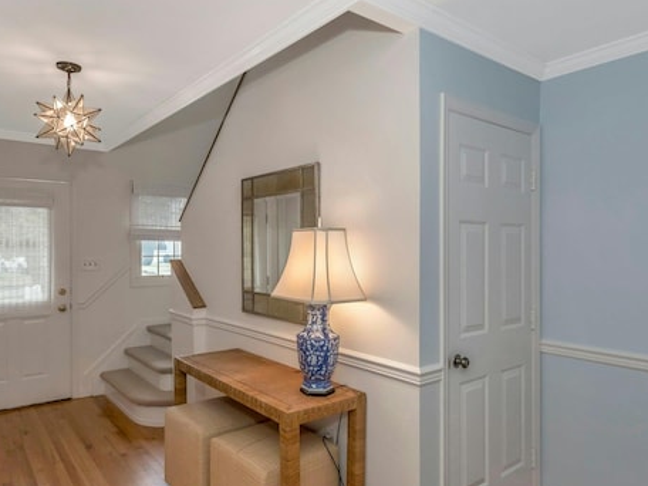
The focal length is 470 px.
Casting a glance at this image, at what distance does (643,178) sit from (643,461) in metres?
1.29

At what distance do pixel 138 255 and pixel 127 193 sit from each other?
593 mm

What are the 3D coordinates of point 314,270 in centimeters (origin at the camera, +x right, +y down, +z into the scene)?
(-4, 12, 201)

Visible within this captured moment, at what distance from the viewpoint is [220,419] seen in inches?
95.5

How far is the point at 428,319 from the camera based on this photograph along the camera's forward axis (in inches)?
77.8

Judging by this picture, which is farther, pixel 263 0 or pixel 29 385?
pixel 29 385

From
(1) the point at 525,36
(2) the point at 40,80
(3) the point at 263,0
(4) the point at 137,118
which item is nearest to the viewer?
(3) the point at 263,0

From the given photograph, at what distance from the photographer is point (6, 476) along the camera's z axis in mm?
2639

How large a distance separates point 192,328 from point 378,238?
1775 millimetres

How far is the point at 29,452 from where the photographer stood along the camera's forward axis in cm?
296

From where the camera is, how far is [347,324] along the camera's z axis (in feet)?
7.35

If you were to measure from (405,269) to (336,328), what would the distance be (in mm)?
519

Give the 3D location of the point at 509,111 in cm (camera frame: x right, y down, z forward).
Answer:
(90, -64, 240)

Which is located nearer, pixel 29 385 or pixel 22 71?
pixel 22 71

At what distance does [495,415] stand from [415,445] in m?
0.59

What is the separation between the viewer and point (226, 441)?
7.17 feet

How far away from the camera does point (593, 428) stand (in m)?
2.38

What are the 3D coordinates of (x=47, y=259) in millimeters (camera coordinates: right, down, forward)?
(-2418, 142, 3944)

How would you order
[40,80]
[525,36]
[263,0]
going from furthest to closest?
1. [40,80]
2. [525,36]
3. [263,0]

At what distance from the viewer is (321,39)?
2.38 meters

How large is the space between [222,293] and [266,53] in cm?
158

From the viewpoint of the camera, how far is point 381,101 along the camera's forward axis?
210 cm
